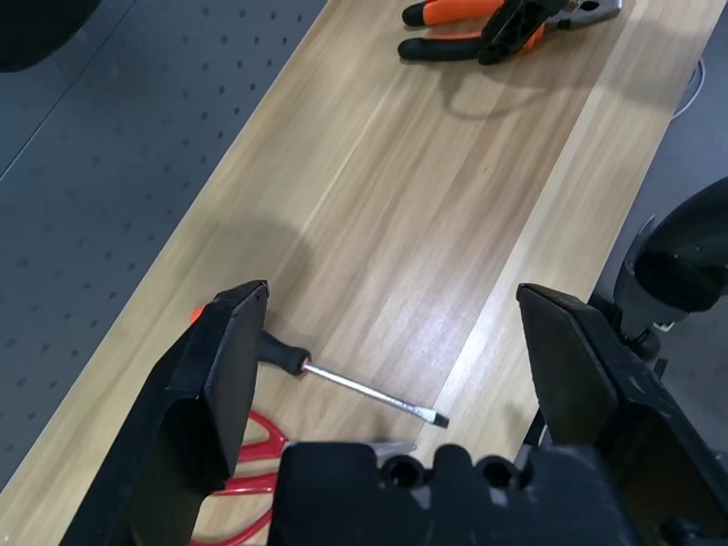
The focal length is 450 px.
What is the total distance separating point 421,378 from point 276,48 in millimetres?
282

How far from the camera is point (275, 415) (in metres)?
0.289

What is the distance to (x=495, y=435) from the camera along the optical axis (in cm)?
25.3

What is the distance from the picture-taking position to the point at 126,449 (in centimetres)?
6.9

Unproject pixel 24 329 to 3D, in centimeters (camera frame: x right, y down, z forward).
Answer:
(-20.9, 3.6, 27.5)

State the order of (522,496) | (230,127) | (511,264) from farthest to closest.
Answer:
(230,127) > (511,264) > (522,496)

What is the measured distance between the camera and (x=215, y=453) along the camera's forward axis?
0.290 ft

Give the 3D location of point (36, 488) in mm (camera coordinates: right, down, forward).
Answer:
(-226, 151, 308)

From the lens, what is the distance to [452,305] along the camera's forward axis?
0.284 meters

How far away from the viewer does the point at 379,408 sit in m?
0.275

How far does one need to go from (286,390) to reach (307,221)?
12.1cm

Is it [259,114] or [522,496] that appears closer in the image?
[522,496]

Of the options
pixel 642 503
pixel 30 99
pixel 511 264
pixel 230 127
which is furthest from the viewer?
pixel 230 127

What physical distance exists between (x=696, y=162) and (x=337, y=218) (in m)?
0.868

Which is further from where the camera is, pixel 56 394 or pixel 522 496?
pixel 56 394

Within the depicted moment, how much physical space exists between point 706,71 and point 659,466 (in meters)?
1.145

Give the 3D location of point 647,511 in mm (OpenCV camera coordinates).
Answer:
(48, 40, 74)

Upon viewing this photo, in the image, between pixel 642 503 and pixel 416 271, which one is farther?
pixel 416 271

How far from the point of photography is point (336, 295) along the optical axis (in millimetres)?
305

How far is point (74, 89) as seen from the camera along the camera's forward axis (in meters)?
0.244

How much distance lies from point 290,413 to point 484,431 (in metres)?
0.120

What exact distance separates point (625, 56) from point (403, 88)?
157mm

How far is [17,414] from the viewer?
11.66 inches
